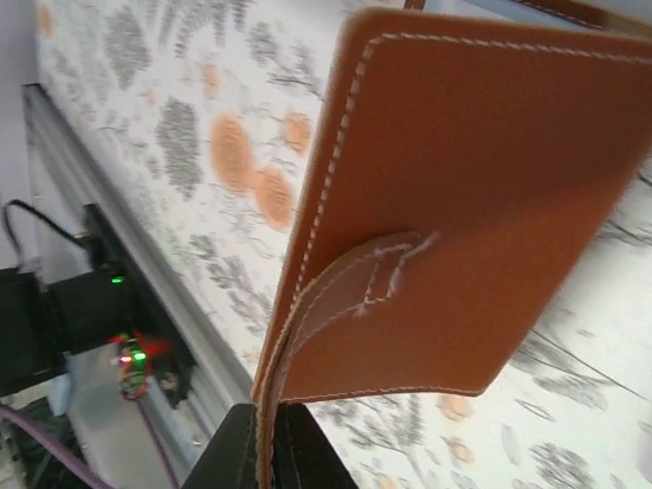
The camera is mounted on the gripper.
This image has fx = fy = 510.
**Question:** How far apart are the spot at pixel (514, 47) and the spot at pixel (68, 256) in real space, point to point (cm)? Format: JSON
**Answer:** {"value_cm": 58.6}

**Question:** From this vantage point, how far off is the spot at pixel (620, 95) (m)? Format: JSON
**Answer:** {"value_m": 0.097}

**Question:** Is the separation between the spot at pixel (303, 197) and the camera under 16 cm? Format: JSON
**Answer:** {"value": true}

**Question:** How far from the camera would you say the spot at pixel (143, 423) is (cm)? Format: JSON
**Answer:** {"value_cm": 48.5}

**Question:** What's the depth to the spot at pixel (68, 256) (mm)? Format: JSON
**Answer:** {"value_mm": 565}

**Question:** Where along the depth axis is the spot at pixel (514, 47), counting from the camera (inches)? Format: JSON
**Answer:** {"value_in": 3.3}

